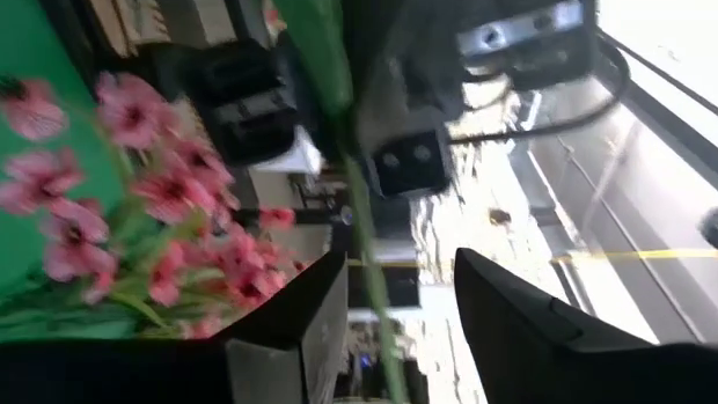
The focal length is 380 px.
**Question:** From this vantage point, how far off is the point at [297, 41]?
**Answer:** 0.16 meters

**Question:** Tell me how far it is between the point at [297, 41] and the point at [693, 237].
**Answer:** 3.28 meters

**Question:** Distance to the point at [587, 303] exceeds distance to the point at [393, 196] by how much?
**Answer:** 3.05 meters

**Question:** Distance from the point at [215, 178] to the point at [607, 307]?
**Answer:** 3.73 meters

**Question:** the camera and the point at [693, 237] more than 1 meter apart?
**Answer:** yes

**Question:** need distance the point at [593, 193] to the point at [587, 303]
**Answer:** 1.02 meters

